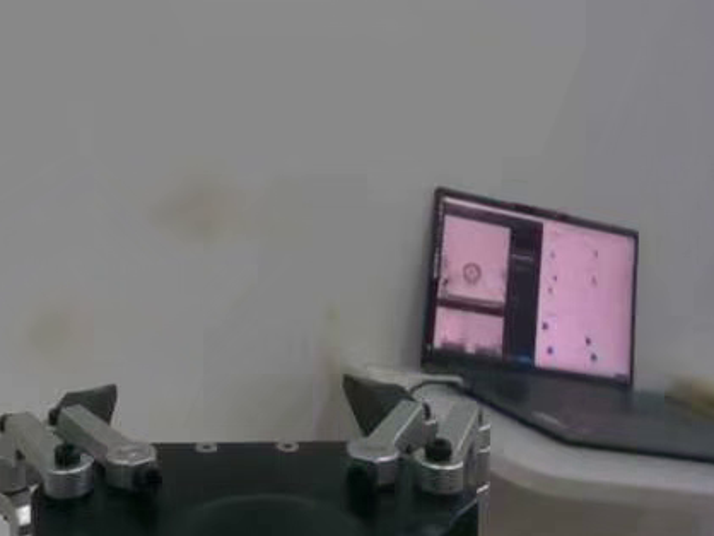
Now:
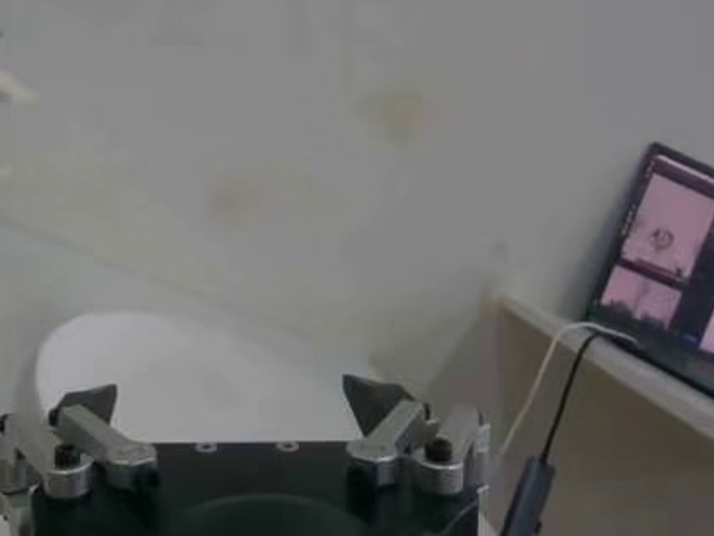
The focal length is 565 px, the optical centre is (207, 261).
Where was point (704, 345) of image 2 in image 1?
[538, 362]
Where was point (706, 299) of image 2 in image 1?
[526, 318]
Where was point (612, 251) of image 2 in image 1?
[430, 296]
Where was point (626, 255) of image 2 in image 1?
[443, 295]
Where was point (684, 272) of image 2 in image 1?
[499, 298]
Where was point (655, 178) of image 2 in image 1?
[448, 219]
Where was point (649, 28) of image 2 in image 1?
[399, 92]
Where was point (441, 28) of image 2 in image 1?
[212, 128]
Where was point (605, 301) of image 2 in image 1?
[437, 344]
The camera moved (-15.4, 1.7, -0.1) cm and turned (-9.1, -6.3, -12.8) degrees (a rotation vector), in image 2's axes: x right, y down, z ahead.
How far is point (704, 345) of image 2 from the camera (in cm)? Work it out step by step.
Match in image 1: (538, 362)
Lens distortion: too large to triangulate
Depth: about 76.4 cm
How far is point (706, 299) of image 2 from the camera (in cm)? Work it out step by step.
Match in image 1: (526, 318)
Lens distortion: too large to triangulate
Depth: about 76.4 cm
